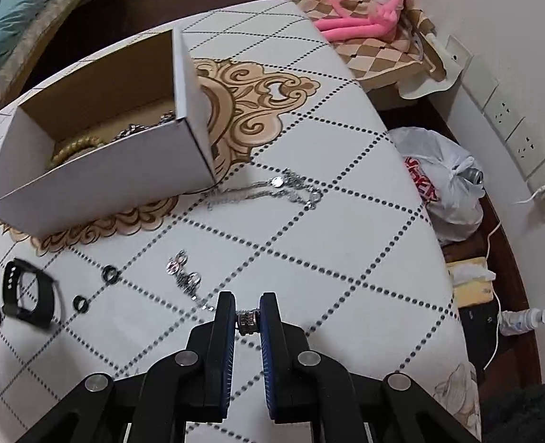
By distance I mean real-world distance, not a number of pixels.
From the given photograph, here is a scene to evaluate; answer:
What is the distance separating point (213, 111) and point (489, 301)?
0.656 meters

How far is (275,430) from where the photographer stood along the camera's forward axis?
138 mm

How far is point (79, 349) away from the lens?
0.163 metres

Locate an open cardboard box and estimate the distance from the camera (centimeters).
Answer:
(135, 165), 16.2 centimeters

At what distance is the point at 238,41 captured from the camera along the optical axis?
0.923 ft

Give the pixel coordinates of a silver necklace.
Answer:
(277, 188)

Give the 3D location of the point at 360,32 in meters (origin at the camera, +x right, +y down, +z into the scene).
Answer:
(0.230, -0.470, 0.599)

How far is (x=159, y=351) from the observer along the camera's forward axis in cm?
16.2

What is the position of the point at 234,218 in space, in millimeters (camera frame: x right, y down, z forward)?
(-25, -2, 195)

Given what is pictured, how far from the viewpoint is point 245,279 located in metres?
0.177

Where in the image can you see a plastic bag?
(444, 184)

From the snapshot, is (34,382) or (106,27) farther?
(106,27)

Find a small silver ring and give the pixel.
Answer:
(247, 322)

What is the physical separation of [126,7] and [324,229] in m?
2.099

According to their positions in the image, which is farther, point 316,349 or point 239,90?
point 239,90

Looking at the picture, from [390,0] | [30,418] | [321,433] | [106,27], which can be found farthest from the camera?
[106,27]

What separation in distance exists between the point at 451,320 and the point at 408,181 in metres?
0.101

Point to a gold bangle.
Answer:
(73, 150)

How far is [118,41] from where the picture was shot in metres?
1.159

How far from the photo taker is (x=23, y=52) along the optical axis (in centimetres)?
51.0

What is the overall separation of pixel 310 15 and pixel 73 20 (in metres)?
2.085

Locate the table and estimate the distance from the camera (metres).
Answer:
(344, 260), 0.177 metres

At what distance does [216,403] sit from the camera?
0.059 metres
